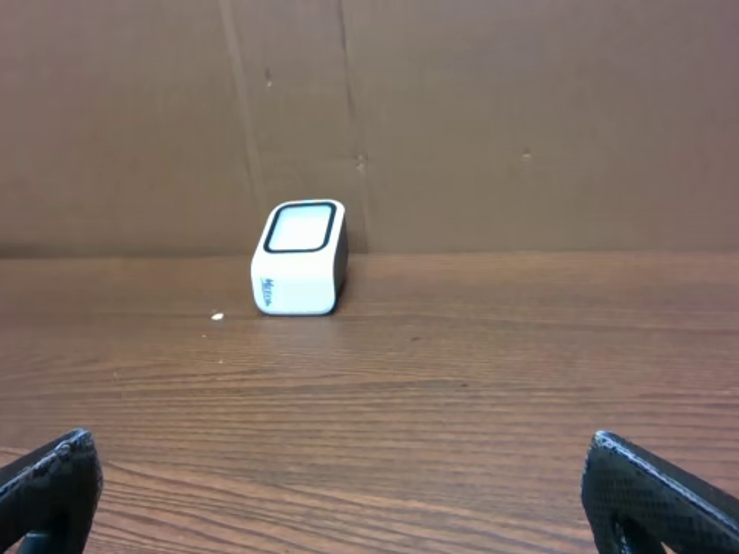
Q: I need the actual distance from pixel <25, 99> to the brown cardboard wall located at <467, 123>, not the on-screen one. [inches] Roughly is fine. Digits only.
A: 25
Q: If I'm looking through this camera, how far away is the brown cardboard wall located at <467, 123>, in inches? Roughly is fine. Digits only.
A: 22
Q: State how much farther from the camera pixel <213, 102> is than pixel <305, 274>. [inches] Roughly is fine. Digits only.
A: 5
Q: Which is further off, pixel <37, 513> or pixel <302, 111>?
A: pixel <302, 111>
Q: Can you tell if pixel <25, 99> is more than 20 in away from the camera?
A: yes
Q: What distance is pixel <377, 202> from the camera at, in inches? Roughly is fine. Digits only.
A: 25
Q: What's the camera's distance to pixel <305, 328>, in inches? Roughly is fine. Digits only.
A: 20
